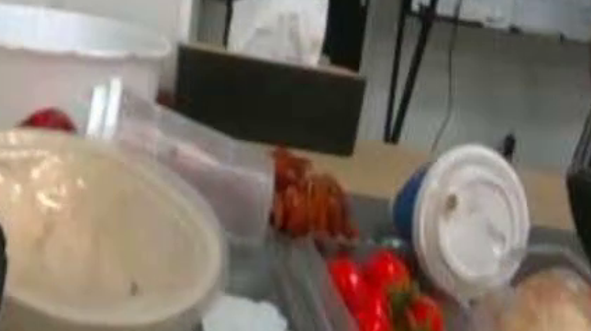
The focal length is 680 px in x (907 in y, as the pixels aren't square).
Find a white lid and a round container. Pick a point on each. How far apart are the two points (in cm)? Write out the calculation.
White lid: at (470, 225), depth ≈ 47.8 cm
Round container: at (13, 57), depth ≈ 52.3 cm
Difference in the image plane ≈ 35.0 cm
Depth difference = 52.3 - 47.8 = 4.5 cm
Total distance = sqrt(difference in the image plane^2 + depth difference^2) = sqrt(35.0^2 + 4.5^2) = 35.3 cm
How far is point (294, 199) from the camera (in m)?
0.534
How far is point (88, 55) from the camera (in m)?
0.534
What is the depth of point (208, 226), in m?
0.338
